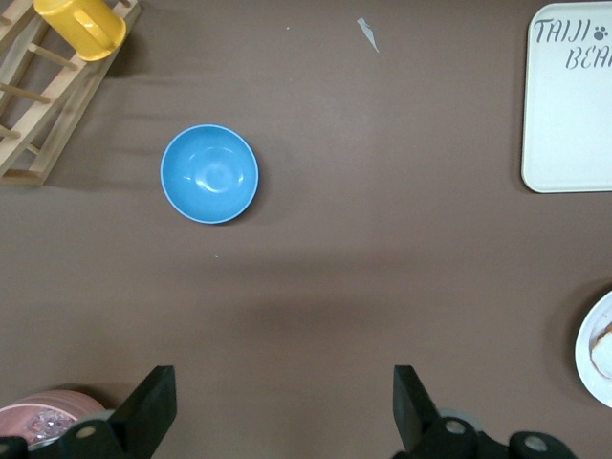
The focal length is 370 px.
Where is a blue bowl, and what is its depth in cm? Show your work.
Location: (208, 164)
Edge pixels: (209, 124), (209, 223)
Span in pixels = 223 - 124 = 99 px
True span ≈ 13.6 cm
Depth = focal length · true span / span in pixels = 370 · 13.6 / 99 = 50.8 cm
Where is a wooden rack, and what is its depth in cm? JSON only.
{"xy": [60, 105], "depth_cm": 52.6}
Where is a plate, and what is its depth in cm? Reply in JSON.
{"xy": [598, 319], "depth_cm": 56.4}
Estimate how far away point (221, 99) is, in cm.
54.2
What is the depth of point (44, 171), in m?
0.54
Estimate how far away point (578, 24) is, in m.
0.53
